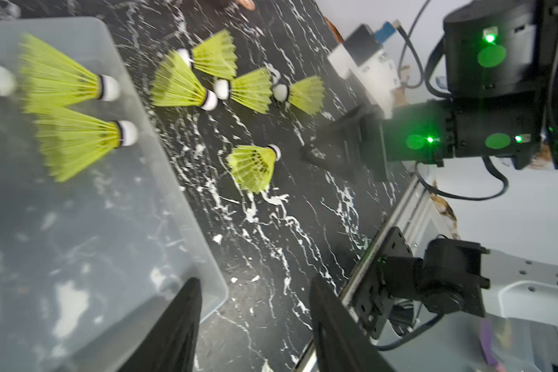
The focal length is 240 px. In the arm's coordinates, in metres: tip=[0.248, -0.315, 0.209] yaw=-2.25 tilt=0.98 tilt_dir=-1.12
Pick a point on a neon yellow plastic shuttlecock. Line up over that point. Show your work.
Neon yellow plastic shuttlecock: pixel (57, 83)
Where the gripper would land: (157, 269)
Gap right in the image ≈ -0.114 m
Gap up in the image ≈ 0.143 m
Image right, in the arm's axes = (cos(yaw), sin(yaw)) = (cos(-2.25), sin(-2.25)) = (-0.628, -0.778)
Image up, in the arm's axes = (-sin(yaw), cos(yaw)) = (0.778, -0.628)
Move = gap right × image right + gap up × image up = -0.114 × (-0.628, -0.778) + 0.143 × (0.778, -0.628) = (0.183, -0.001) m
Target = tip + move = (0.248, -0.315) + (0.183, -0.001) = (0.431, -0.316) m
Length of the move = √(0.183² + (-0.001)²) = 0.183 m
Lined up before the move (within 0.02 m)? 0.183 ≥ 0.02, so no
